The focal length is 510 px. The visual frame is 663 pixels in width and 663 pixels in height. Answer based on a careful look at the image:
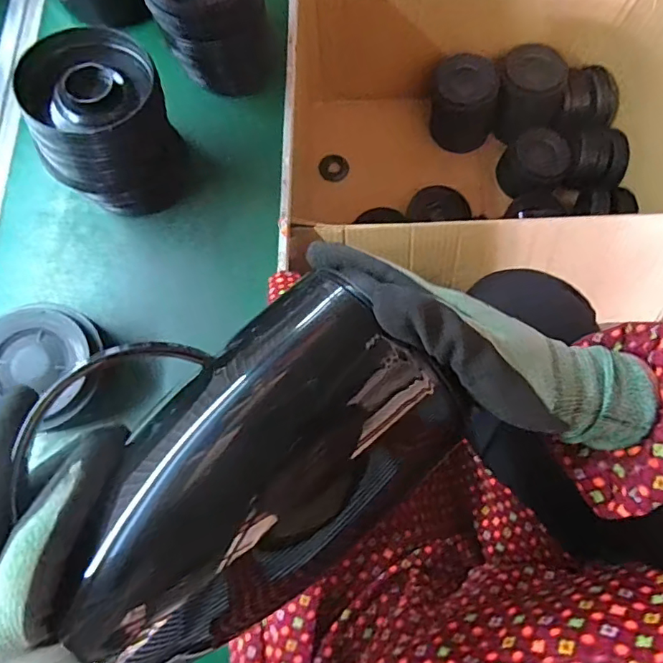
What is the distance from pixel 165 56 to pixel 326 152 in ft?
1.480

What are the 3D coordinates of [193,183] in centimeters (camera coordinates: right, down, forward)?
(-16.4, -18.1, 61.9)

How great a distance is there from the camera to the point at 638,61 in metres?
0.826

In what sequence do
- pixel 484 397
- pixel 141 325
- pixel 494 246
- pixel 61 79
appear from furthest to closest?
1. pixel 494 246
2. pixel 141 325
3. pixel 61 79
4. pixel 484 397

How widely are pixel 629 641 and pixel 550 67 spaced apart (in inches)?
38.34

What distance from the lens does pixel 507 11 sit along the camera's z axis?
92.9 centimetres

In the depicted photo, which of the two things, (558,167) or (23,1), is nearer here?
(23,1)

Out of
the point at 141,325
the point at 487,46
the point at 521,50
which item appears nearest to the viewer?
the point at 141,325

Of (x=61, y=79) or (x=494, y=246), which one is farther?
(x=494, y=246)

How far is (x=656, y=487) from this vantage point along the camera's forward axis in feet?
0.786

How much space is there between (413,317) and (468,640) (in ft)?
0.642

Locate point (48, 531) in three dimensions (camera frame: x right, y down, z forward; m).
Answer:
(-0.114, 0.080, 0.226)

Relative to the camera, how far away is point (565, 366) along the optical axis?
24.7 centimetres

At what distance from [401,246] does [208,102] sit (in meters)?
0.309

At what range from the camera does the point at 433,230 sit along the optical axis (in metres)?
0.641

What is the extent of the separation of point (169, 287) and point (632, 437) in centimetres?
49.2

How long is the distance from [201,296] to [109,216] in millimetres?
150

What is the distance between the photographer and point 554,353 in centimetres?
24.8

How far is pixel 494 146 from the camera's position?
1001 mm

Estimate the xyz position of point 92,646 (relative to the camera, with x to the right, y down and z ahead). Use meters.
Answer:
(-0.105, 0.139, 0.248)

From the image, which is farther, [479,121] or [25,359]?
[479,121]

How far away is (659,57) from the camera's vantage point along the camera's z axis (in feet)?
2.568

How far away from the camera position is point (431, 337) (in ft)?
0.749
